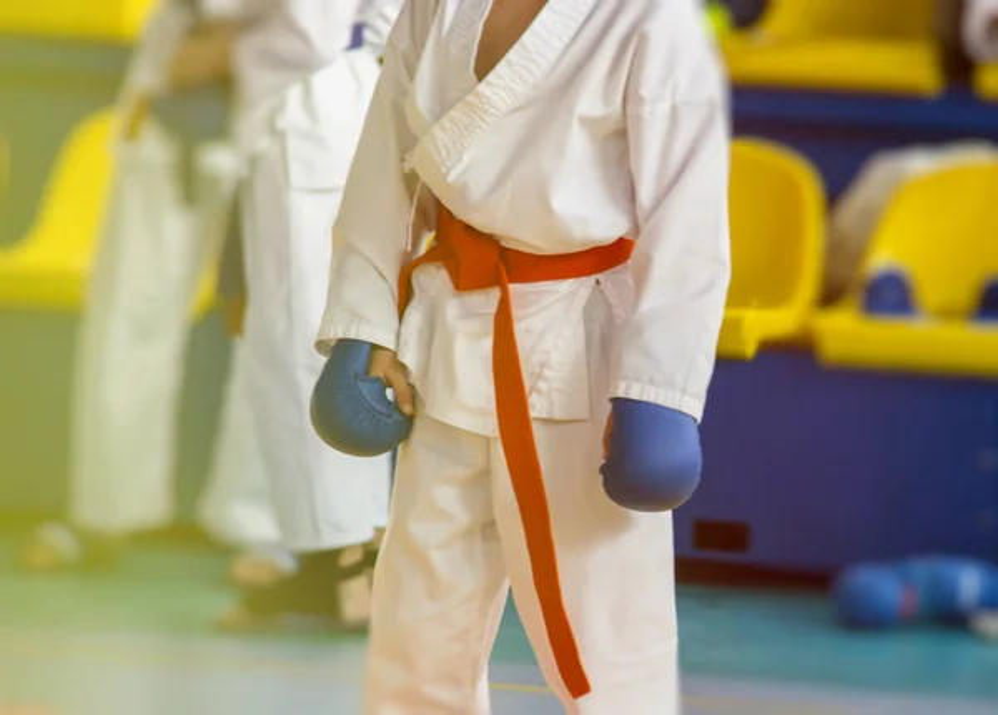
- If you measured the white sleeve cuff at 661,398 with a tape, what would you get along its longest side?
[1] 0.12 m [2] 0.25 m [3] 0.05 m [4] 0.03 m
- 1
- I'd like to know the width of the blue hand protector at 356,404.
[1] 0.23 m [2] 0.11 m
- 2
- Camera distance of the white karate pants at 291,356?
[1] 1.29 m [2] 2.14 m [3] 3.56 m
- 3
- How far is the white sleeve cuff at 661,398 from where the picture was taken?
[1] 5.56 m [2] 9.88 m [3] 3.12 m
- 3
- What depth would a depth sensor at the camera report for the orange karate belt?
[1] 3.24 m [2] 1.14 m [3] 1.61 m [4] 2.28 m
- 1
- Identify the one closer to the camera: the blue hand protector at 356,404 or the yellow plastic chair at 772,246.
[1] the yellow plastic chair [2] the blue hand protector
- 2
